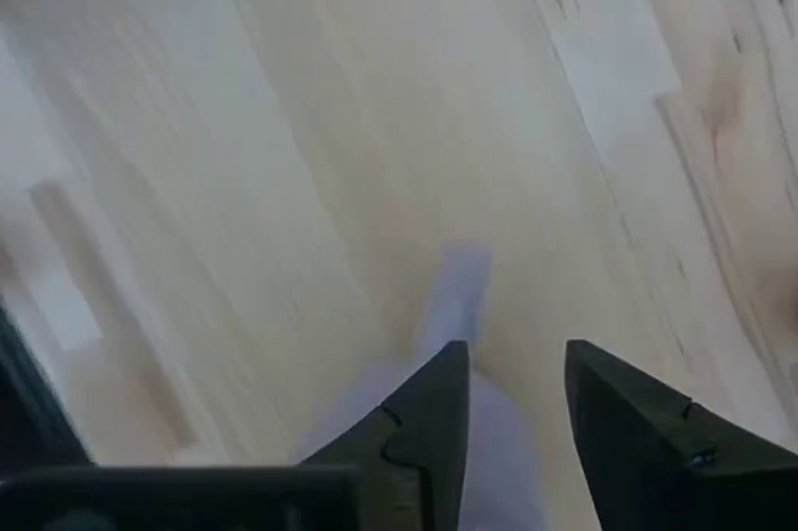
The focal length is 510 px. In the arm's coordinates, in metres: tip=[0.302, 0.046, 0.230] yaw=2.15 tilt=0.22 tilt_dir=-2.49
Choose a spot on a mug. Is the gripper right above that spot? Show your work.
Mug: at (466, 306)
Where the gripper would land: (498, 284)
Error right in the image ≈ -0.013 m
Error up in the image ≈ -0.009 m
Image right, in the arm's axes = (cos(yaw), sin(yaw)) = (cos(2.15), sin(2.15)) = (-0.547, 0.837)
Image up, in the arm's axes = (-sin(yaw), cos(yaw)) = (-0.837, -0.547)
Move = error right * image right + error up * image up = -0.013 * (-0.547, 0.837) + (-0.009) * (-0.837, -0.547) = (0.015, -0.006) m
Target = tip + move = (0.302, 0.046) + (0.015, -0.006) = (0.317, 0.040) m
Distance to move = sqrt(0.015^2 + (-0.006)^2) = 0.016 m
Lined up (within 0.02 m)? 0.016 < 0.02, so yes
